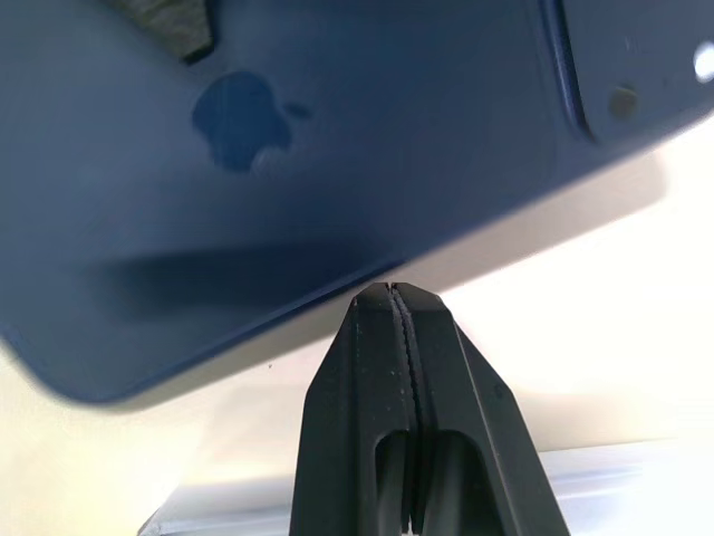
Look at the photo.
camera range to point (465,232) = 0.10 m
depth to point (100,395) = 0.11 m
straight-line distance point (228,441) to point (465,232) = 0.08 m
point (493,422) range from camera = 0.06 m
